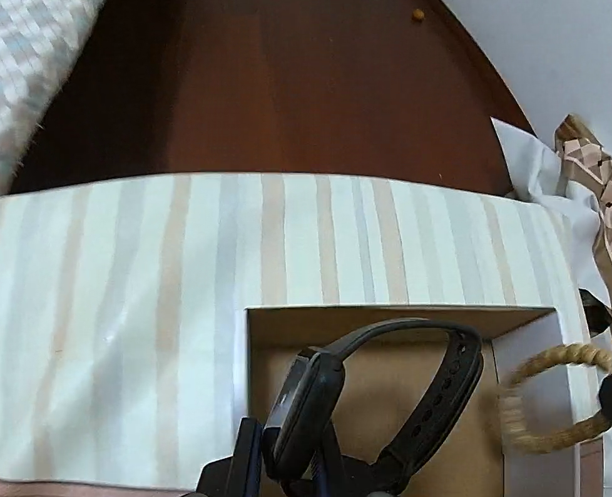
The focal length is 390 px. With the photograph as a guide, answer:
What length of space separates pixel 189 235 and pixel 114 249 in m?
0.05

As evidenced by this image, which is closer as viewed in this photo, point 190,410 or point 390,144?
point 190,410

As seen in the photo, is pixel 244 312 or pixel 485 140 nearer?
pixel 244 312

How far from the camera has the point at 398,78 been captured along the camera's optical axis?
1.08 meters

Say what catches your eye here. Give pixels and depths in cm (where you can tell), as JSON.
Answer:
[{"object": "open cardboard box", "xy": [405, 378], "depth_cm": 22.3}, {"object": "bead bracelet", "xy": [540, 398]}]

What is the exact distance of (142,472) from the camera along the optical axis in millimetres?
176

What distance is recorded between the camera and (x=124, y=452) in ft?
0.59

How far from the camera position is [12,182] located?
321 mm

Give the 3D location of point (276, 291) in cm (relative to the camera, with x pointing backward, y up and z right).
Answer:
(-23.9, -2.7, -1.8)

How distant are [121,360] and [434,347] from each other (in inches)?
7.74

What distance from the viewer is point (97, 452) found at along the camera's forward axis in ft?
0.57

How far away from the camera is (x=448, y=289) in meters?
0.26

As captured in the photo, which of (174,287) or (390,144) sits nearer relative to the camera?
(174,287)

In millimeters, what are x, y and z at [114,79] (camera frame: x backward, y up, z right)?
(-936, 516, -529)

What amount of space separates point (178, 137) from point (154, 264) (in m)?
0.71

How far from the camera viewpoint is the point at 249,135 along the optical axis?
0.88 meters

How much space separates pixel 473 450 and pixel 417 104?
102.3 cm

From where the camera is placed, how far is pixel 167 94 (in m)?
0.92
